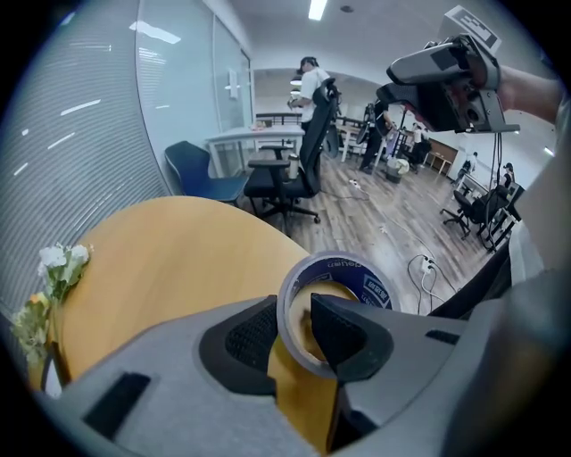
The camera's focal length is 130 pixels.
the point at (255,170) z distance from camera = 43 inches
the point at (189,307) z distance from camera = 4 inches
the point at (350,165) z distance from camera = 102 inches
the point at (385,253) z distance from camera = 41 inches
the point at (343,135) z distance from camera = 117 inches
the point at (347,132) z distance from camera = 90 inches
